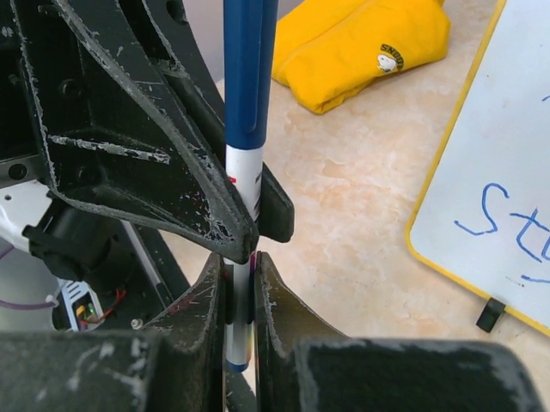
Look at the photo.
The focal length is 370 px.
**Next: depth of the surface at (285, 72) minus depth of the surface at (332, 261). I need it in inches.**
~6.5 in.

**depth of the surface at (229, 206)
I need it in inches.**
~3.9 in.

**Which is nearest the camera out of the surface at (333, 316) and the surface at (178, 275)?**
The surface at (333, 316).

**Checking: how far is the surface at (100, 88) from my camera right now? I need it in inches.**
~4.5 in.

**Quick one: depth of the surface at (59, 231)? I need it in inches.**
~14.6 in.

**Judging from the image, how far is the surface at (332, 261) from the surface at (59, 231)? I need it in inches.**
~11.7 in.

